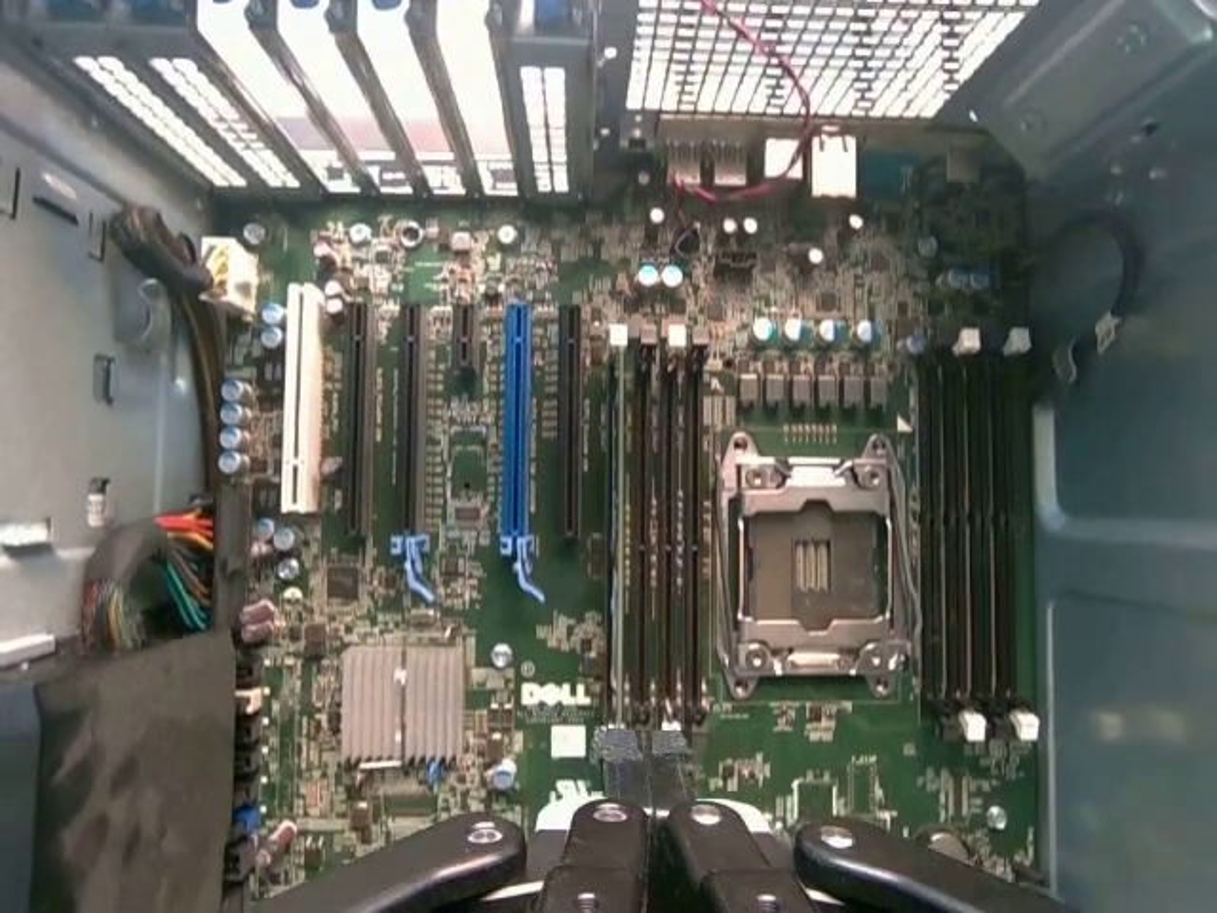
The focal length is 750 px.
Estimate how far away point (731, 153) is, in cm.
29.0
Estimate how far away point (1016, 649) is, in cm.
29.8
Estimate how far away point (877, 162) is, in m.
0.298
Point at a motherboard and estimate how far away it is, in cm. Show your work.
Location: (653, 461)
Edges: (254, 531), (1028, 513)
Apparent size = sqrt((1028 - 254)**2 + (531 - 513)**2) = 774 px
Actual size ~ 30.7 cm
Depth = focal length * actual size / apparent size = 750 * 30.7 / 774 = 29.7 cm
